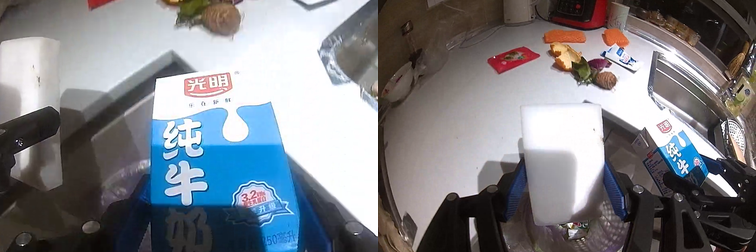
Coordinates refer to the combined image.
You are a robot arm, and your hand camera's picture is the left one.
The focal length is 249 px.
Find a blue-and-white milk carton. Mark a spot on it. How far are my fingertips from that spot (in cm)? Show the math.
Where the fingertips would meet: pixel (223, 184), depth: about 12.9 cm
Blue-and-white milk carton: pixel (223, 169), depth: about 10.8 cm
Forward = object depth - fingertip depth = 10.8 - 12.9 = -2.1 cm
Right of the fingertips: about 0.0 cm
Down from the fingertips: about -1.3 cm
Distance = sqrt(forward^2 + right^2 + down^2) = sqrt((-2.1)^2 + 0.0^2 + (-1.3)^2) = 2.5 cm
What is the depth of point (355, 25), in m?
0.27
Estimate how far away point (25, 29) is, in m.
0.35
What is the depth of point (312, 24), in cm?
27.3
